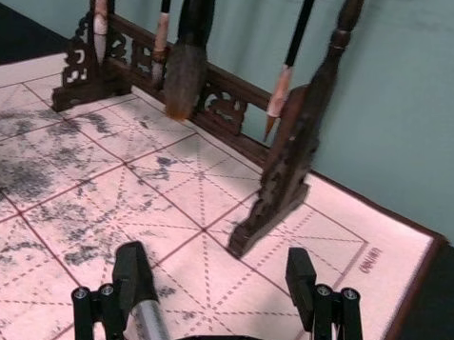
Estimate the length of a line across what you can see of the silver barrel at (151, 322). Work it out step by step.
Real size ≈ 1.5 cm
Opposite edges: (137, 326), (162, 319)
Size in the image = √((162 - 137)² + (326 - 319)²) = 26 px
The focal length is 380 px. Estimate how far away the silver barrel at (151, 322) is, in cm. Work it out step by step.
Distance from the camera = focal length · real size / size in the image = 380 · 1.5 / 26 = 21.9 cm
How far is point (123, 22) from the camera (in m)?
0.37
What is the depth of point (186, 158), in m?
0.38
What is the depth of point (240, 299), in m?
0.26
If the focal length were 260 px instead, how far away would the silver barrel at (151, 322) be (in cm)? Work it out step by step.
Distance from the camera = focal length · real size / size in the image = 260 · 1.5 / 26 = 15.0 cm
